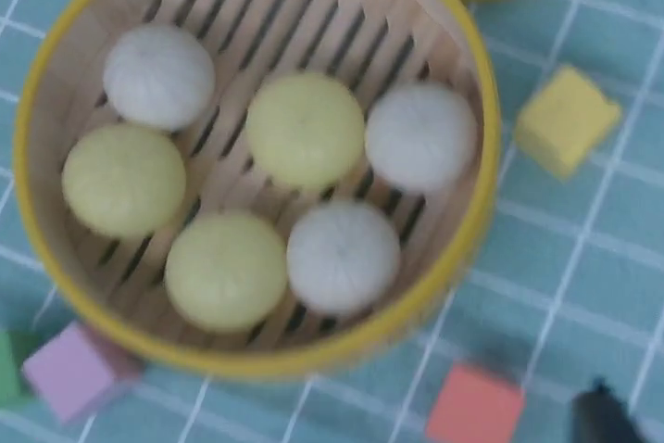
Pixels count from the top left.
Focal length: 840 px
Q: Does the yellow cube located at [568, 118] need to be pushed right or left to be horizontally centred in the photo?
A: Left.
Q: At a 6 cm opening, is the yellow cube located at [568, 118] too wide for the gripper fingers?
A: No.
